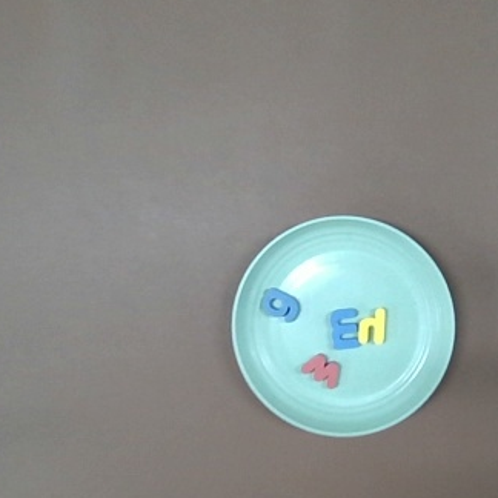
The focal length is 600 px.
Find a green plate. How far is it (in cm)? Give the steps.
Position in the image: (335, 263)
Edge pixels: (232, 326), (454, 326)
Apparent size = 454 - 232 = 222 px
True size ~ 19.9 cm
Depth = focal length * true size / apparent size = 600 * 19.9 / 222 = 53.8 cm
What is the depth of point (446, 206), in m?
0.536
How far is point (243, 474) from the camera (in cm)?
58.7
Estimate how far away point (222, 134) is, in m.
0.537
